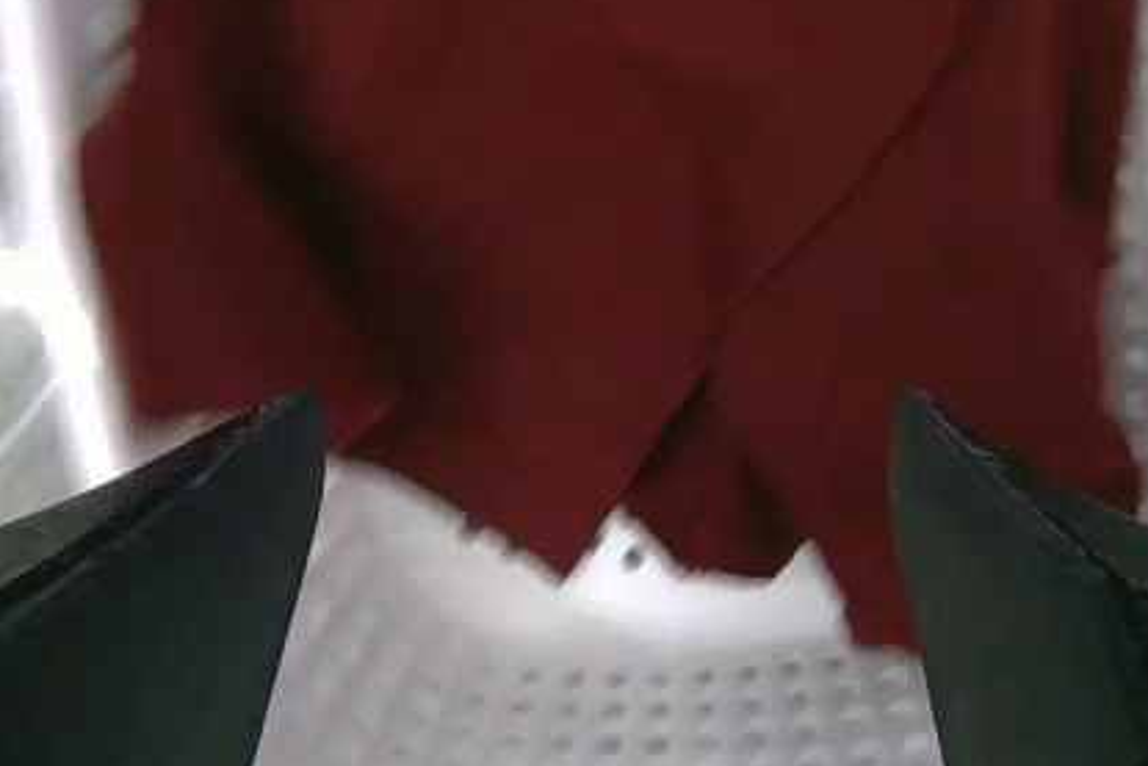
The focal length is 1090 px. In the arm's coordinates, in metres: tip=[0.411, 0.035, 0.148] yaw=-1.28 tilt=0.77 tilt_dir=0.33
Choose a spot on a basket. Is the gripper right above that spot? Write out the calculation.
Basket: pixel (626, 753)
Where the gripper would land: (639, 320)
Offset right in the picture ≈ -0.002 m
Offset up in the picture ≈ -0.098 m
Picture right, in the arm's axes = (cos(yaw), sin(yaw)) = (cos(-1.28), sin(-1.28)) = (0.287, -0.958)
Picture up, in the arm's axes = (-sin(yaw), cos(yaw)) = (0.958, 0.287)
Move = offset right × picture right + offset up × picture up = -0.002 × (0.287, -0.958) + (-0.098) × (0.958, 0.287) = (-0.094, -0.026) m
Target = tip + move = (0.411, 0.035) + (-0.094, -0.026) = (0.317, 0.009) m
Length of the move = √((-0.094)² + (-0.026)²) = 0.098 m
Lined up (within 0.02 m)? 0.098 ≥ 0.02, so no
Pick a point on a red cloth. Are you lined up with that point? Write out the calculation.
Red cloth: pixel (626, 98)
Where the gripper would land: (639, 320)
Offset right in the picture ≈ -0.001 m
Offset up in the picture ≈ 0.048 m
Picture right, in the arm's axes = (cos(yaw), sin(yaw)) = (cos(-1.28), sin(-1.28)) = (0.287, -0.958)
Picture up, in the arm's axes = (-sin(yaw), cos(yaw)) = (0.958, 0.287)
Move = offset right × picture right + offset up × picture up = -0.001 × (0.287, -0.958) + 0.048 × (0.958, 0.287) = (0.046, 0.015) m
Target = tip + move = (0.411, 0.035) + (0.046, 0.015) = (0.457, 0.050) m
Length of the move = √(0.046² + 0.015²) = 0.048 m
Lined up (within 0.02 m)? 0.048 ≥ 0.02, so no
